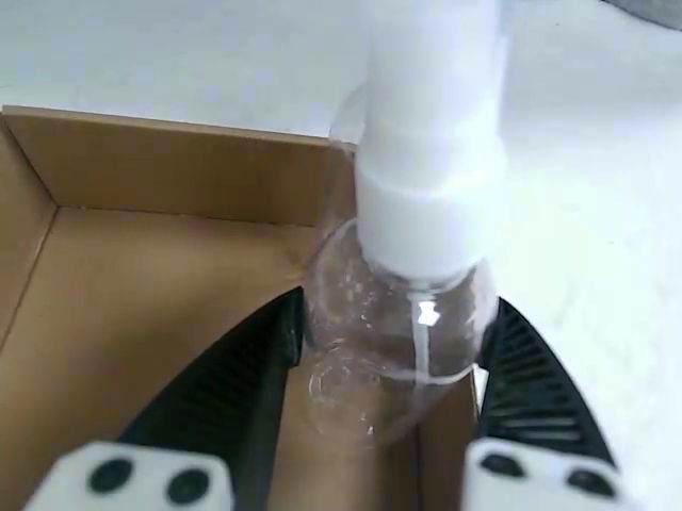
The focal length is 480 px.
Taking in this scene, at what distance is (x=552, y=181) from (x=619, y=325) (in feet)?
0.257

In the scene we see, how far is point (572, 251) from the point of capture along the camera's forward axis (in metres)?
0.221

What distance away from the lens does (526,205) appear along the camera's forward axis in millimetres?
232

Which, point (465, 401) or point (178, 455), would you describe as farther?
point (465, 401)

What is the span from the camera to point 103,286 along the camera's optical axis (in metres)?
0.185

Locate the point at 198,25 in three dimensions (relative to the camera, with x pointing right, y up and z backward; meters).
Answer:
(-0.084, 0.129, -0.269)

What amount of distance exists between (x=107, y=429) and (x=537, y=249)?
186 millimetres

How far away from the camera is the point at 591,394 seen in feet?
0.604

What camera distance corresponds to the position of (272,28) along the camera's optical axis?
0.905 ft

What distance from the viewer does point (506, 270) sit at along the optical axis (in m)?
0.211

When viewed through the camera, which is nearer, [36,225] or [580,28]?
[36,225]

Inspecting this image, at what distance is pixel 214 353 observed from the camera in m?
0.109

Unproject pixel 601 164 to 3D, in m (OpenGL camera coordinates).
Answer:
(0.131, 0.048, -0.252)

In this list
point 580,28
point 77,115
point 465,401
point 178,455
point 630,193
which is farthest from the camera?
point 580,28

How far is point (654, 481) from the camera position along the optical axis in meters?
0.171

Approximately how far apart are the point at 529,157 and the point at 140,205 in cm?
18.9

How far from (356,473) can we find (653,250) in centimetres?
17.1

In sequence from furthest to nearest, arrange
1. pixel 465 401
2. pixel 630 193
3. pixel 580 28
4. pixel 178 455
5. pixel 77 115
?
1. pixel 580 28
2. pixel 630 193
3. pixel 77 115
4. pixel 465 401
5. pixel 178 455

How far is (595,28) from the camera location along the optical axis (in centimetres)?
31.0

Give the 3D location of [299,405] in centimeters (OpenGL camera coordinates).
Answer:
(-1.8, -5.3, -16.9)

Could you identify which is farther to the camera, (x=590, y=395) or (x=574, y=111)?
(x=574, y=111)

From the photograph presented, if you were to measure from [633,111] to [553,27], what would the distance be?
77 mm

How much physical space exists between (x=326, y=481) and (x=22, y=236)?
142mm
